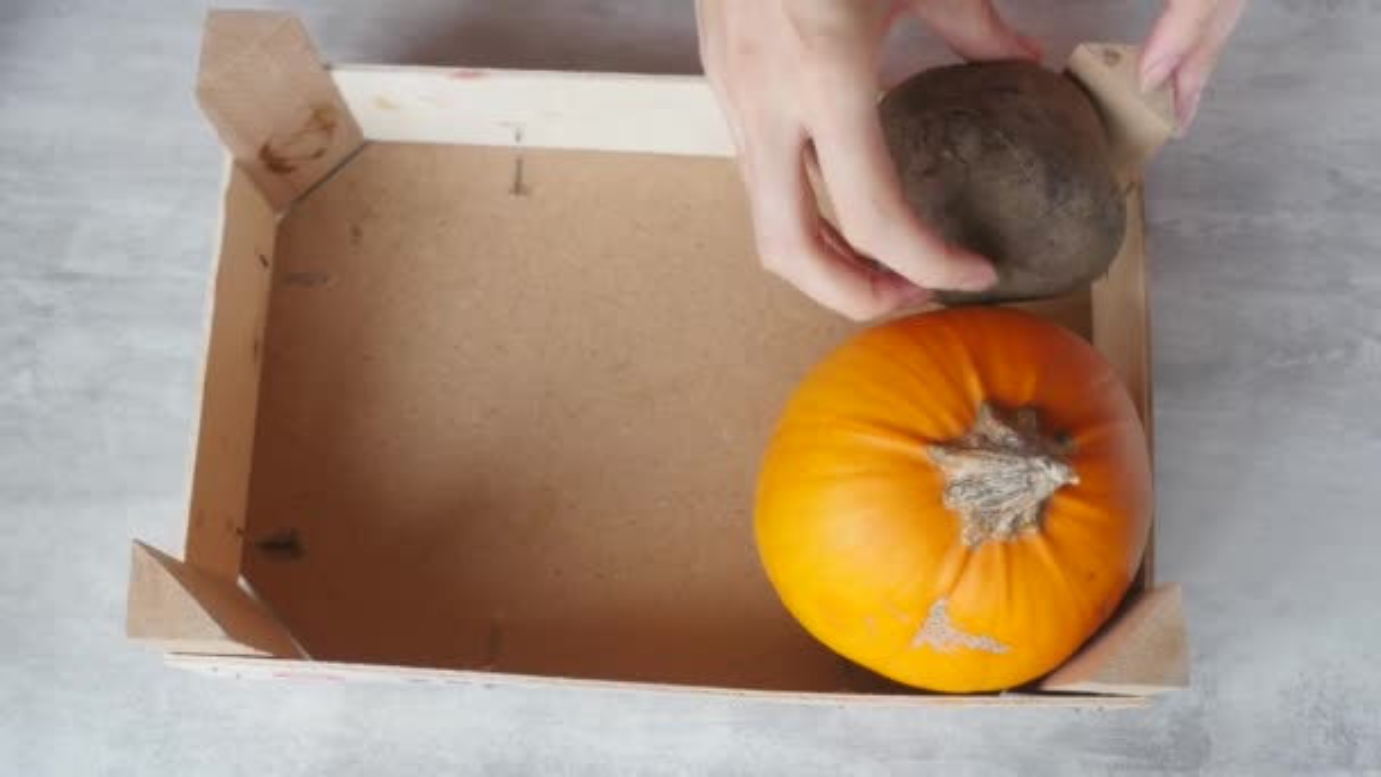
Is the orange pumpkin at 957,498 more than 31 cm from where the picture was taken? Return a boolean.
true
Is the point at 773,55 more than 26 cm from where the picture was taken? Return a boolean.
true
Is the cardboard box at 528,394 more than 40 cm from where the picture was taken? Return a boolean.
true
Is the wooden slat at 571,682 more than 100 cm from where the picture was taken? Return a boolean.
false
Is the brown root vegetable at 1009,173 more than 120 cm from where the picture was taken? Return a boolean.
false
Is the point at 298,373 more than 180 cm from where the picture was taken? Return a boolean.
false
